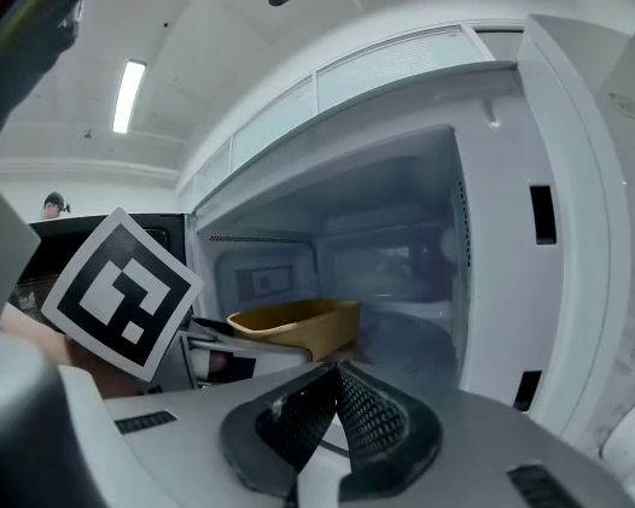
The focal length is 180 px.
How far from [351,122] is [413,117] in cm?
3.2

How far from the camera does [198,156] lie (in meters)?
2.370

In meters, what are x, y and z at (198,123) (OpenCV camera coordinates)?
(-1.969, -2.148, 2.453)

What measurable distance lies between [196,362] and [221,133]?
2.651 metres

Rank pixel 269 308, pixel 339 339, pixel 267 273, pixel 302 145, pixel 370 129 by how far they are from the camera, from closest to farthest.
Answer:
pixel 370 129 < pixel 302 145 < pixel 339 339 < pixel 269 308 < pixel 267 273

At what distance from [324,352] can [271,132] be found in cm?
170.2

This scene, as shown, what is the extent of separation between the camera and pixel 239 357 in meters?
0.115

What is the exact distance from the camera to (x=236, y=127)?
1746mm

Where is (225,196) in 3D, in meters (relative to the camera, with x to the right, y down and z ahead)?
(-0.090, -0.057, 0.168)

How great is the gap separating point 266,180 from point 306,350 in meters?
0.141

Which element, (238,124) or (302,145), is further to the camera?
(238,124)

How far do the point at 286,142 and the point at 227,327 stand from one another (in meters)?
0.175

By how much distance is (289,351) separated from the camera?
135 mm

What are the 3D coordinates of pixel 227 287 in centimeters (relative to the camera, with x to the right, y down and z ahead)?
(-14.4, 5.2, 27.7)

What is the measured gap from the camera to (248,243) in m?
0.297

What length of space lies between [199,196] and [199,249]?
2.631 meters

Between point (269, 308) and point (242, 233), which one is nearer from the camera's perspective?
point (269, 308)

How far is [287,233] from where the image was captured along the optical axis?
0.358m

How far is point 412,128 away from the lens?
70mm

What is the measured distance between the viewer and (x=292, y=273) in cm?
39.5

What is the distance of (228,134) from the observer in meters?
1.831

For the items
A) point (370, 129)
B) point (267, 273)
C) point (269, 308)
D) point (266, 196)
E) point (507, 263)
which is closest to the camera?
point (507, 263)
